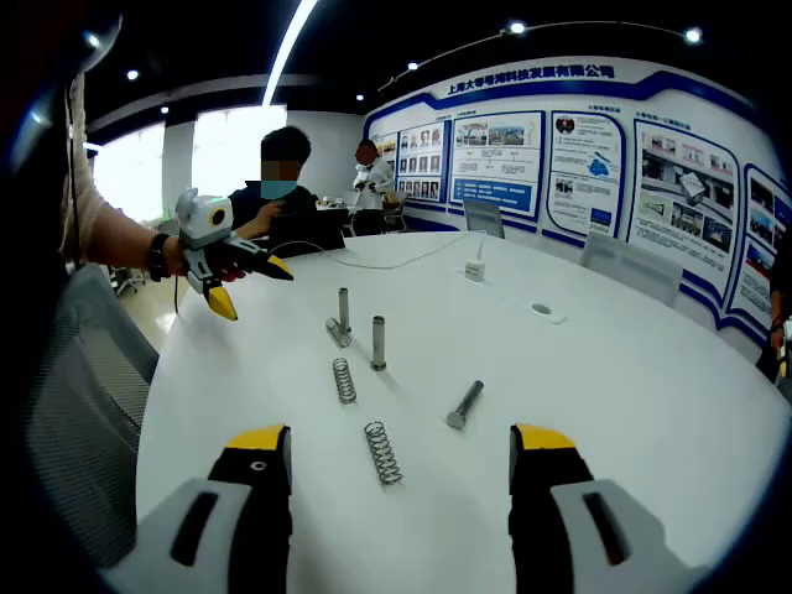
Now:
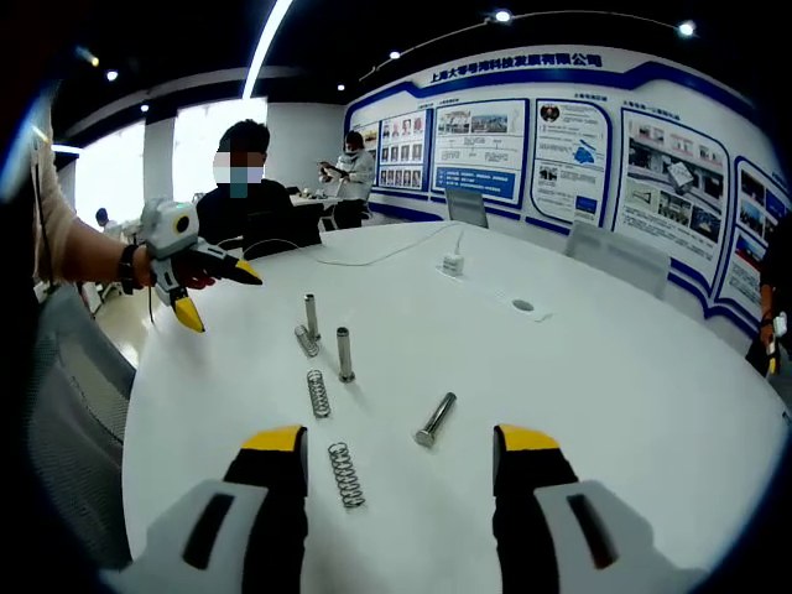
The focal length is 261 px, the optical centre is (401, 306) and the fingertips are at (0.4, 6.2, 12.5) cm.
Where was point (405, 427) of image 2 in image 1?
[435, 411]
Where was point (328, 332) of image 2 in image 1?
[358, 325]
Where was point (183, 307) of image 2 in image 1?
[217, 295]
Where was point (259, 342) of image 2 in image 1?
[289, 333]
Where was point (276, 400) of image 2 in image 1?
[301, 389]
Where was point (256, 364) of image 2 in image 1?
[284, 356]
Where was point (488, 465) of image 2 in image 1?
[505, 463]
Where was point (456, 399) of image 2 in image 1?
[482, 387]
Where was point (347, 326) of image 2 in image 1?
[382, 315]
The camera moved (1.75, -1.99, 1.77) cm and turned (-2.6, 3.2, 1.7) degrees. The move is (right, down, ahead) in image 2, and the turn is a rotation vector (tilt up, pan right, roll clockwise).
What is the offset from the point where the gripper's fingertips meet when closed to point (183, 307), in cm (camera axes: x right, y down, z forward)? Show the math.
Same point in image 1: (217, 295)
Lens distortion: too large to triangulate
Estimated depth ≈ 20.6 cm
Right of the camera ≈ -23.2 cm
Down from the camera ≈ 0.2 cm
Offset = (right, down, depth) - fingertips = (-23.2, 0.2, 20.6) - (0.4, 6.2, 12.5) = (-23.6, -6.0, 8.1) cm
Between the fingers? no
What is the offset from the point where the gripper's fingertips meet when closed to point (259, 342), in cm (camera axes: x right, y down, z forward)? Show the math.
Same point in image 1: (289, 333)
Lens distortion: too large to triangulate
Estimated depth ≈ 29.4 cm
Right of the camera ≈ -18.1 cm
Down from the camera ≈ 4.6 cm
Offset = (right, down, depth) - fingertips = (-18.1, 4.6, 29.4) - (0.4, 6.2, 12.5) = (-18.5, -1.6, 16.9) cm
Between the fingers? no
